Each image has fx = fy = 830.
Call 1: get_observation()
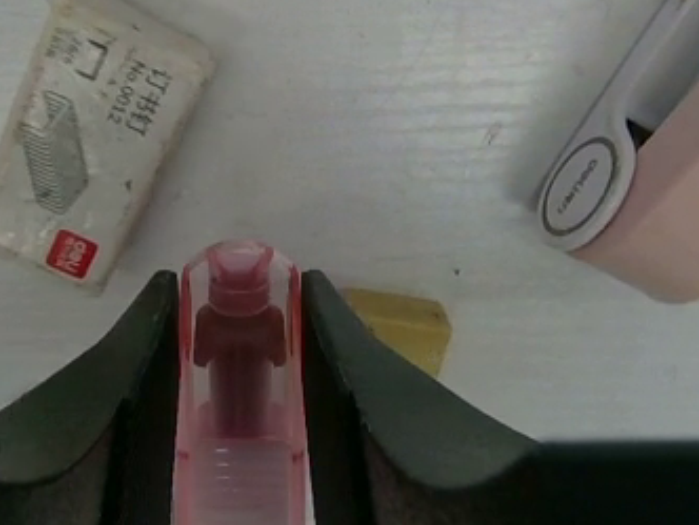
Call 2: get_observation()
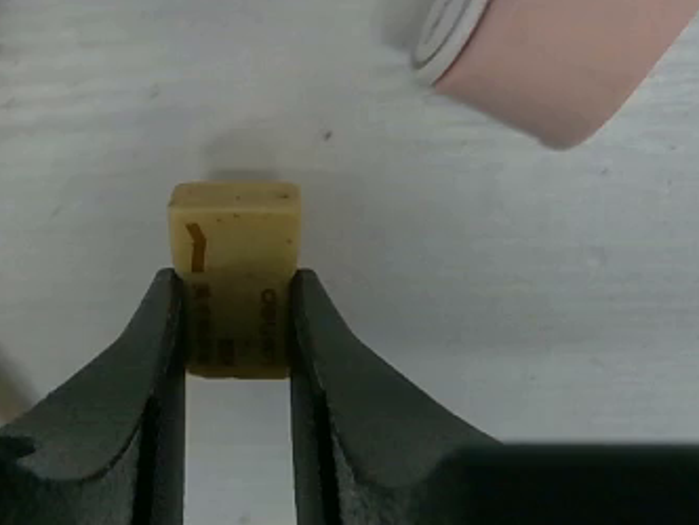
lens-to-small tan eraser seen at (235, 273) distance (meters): 0.140
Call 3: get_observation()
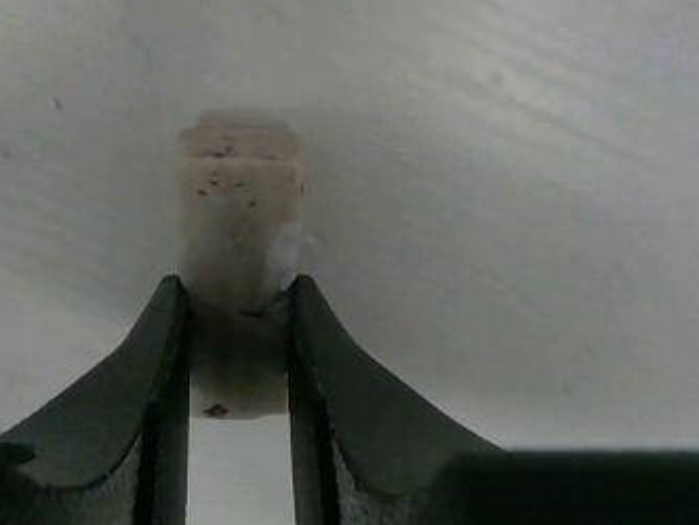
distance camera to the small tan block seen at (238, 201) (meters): 0.128
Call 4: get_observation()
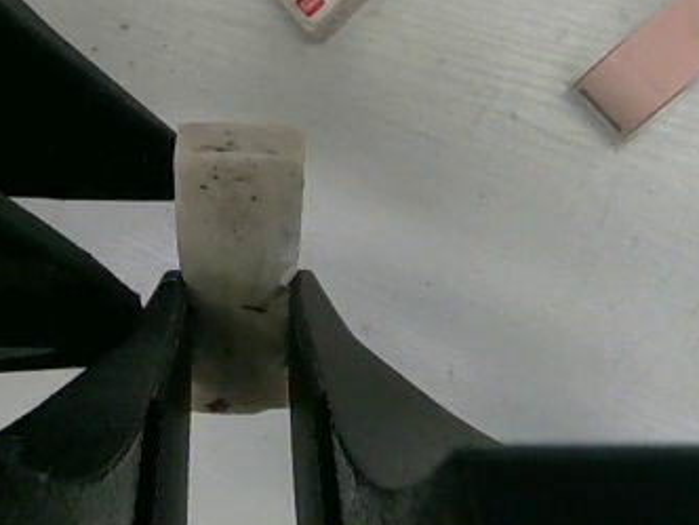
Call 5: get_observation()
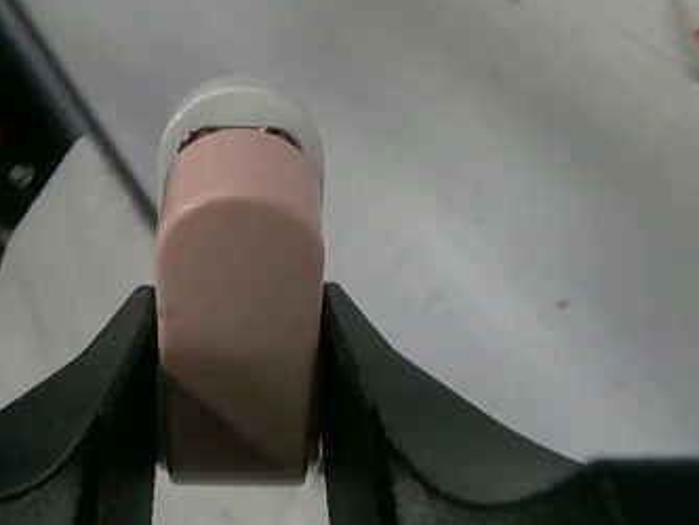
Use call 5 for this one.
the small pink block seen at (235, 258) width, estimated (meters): 0.021
